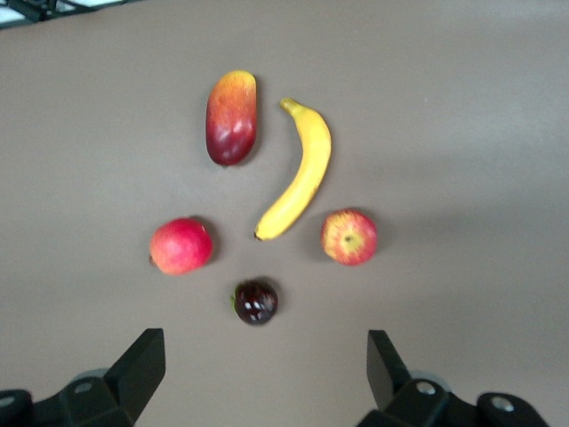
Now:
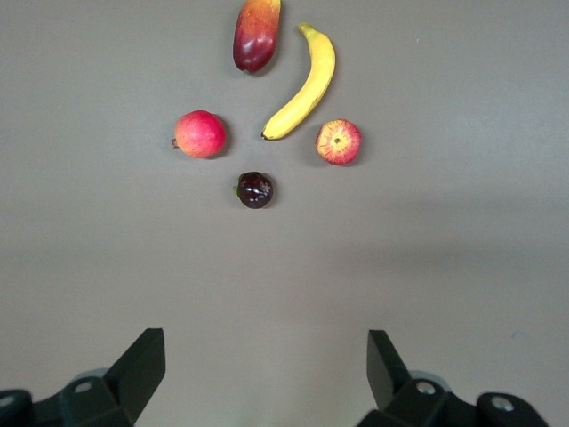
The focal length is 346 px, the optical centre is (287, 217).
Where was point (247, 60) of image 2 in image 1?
[225, 154]
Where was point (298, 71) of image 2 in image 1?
[288, 154]
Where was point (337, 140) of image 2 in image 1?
[348, 239]
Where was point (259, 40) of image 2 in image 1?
[235, 130]
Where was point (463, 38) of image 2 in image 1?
[480, 90]
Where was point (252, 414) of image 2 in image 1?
out of view
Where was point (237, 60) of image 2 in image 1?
[214, 156]
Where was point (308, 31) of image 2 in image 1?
[292, 108]
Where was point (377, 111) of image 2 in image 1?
[389, 188]
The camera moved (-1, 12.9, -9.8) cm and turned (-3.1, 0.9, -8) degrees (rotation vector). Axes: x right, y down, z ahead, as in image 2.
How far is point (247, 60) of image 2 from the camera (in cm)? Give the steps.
Same point in image 1: (225, 154)
Lens distortion: small
With the camera's turn undone = (225, 154) rotated by (3.1, -0.9, 8) degrees = (229, 126)
Shift in y = 126 − 60 = 66 px
Pixels from centre = 126 − 217 = -91 px
Depth = (focal length × move down − pixels from centre × move ahead) / shift = (346 × 12.9 − (-91) × (-9.8)) / 66 = (4463.4 − 891.8) / 66 = 3571.6 / 66 = 54.1 cm
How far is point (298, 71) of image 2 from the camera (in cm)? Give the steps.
Same point in image 1: (288, 154)
Lens distortion: small
With the camera's turn undone = (288, 154) rotated by (3.1, -0.9, 8) degrees = (293, 135)
Shift in y = 135 − 71 = 64 px
Pixels from centre = 135 − 217 = -82 px
Depth = (focal length × move down − pixels from centre × move ahead) / shift = (346 × 12.9 − (-82) × (-9.8)) / 64 = (4463.4 − 803.6) / 64 = 3659.8 / 64 = 57.2 cm
